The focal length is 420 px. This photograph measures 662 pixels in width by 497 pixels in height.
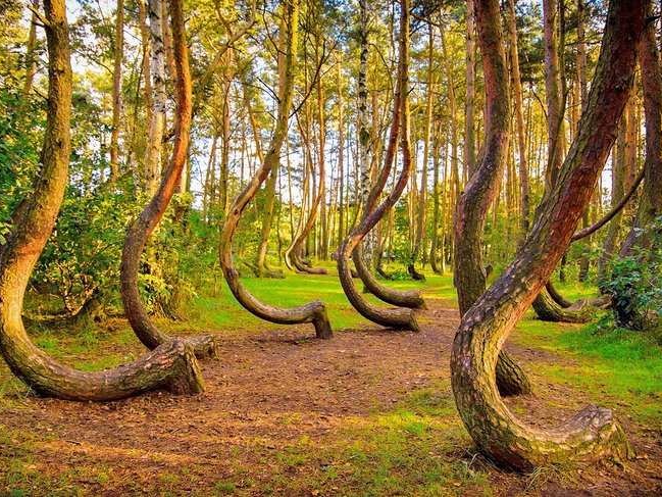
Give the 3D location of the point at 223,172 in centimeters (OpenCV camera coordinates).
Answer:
(-402, -283, 1551)

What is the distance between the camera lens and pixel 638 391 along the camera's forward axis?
4678 millimetres

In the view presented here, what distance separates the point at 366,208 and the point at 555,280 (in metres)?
10.3

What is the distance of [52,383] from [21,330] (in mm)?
558

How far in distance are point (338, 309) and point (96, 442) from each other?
25.3 feet

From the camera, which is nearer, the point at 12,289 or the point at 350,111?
the point at 12,289

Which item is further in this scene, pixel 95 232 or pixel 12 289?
pixel 95 232

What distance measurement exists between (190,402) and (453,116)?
54.1 ft

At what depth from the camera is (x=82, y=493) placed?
2.42m

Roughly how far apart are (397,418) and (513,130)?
25727mm

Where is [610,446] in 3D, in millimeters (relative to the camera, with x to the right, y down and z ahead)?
(1943, 1378, 2975)

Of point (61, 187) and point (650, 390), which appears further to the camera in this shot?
point (650, 390)

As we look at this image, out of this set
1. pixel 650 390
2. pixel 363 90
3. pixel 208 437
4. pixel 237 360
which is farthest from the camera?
pixel 363 90

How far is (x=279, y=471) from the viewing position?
283 cm

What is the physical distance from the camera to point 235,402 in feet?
14.0

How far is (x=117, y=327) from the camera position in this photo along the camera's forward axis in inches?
276

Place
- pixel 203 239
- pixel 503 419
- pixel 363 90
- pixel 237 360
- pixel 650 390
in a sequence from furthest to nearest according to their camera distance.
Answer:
pixel 363 90 > pixel 203 239 > pixel 237 360 > pixel 650 390 > pixel 503 419

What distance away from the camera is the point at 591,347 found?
22.0 feet

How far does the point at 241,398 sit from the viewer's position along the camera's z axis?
14.4 ft

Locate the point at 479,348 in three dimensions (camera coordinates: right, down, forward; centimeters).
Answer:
(102, 68, 289)

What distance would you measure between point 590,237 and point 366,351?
15869 millimetres

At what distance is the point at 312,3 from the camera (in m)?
9.25

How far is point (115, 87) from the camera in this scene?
13.9 metres
